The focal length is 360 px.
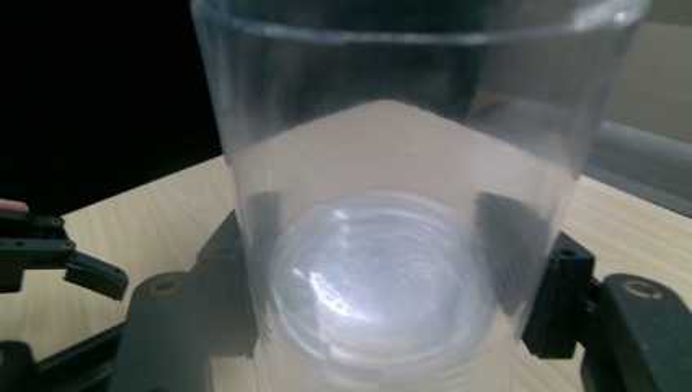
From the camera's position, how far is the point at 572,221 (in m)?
0.34

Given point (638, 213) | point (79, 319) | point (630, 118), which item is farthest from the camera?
point (630, 118)

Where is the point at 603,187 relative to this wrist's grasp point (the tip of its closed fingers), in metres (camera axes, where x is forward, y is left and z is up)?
(0.267, -0.269, 0.016)

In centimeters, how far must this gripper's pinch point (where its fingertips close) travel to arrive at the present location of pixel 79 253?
22.4

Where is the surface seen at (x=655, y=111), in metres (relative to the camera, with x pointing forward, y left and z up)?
(1.303, -1.146, 0.310)

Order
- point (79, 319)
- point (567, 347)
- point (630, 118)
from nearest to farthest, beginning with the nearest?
point (567, 347), point (79, 319), point (630, 118)

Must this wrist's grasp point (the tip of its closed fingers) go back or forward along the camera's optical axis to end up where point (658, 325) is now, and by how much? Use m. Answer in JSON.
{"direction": "back", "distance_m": 0.055}

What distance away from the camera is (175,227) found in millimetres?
372

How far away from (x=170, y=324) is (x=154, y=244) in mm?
340

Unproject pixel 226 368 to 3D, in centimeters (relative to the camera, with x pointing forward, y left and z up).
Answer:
(24.8, 8.4, -12.1)

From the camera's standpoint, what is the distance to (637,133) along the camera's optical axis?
1402mm

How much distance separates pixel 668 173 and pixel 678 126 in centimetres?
20.8

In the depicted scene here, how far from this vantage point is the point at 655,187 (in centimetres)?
144.5

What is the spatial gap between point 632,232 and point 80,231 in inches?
21.73

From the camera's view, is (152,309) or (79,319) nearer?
(152,309)

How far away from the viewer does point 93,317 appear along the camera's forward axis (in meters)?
0.29

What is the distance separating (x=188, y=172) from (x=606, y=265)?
46.3 centimetres

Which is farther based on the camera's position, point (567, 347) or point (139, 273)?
point (139, 273)

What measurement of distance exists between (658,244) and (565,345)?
12.96 inches

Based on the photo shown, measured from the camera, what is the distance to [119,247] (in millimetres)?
353

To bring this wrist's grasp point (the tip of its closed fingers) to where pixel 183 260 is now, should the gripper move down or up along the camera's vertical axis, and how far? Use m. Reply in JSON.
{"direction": "down", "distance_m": 0.055}

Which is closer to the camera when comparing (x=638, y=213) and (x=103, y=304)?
(x=103, y=304)

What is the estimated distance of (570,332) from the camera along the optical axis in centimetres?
7.6

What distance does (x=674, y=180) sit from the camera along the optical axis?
1.36m

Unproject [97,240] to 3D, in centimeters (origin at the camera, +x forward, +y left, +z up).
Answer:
(36.4, 25.7, -4.7)

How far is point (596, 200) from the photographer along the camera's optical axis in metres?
0.36

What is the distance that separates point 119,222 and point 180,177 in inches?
3.64
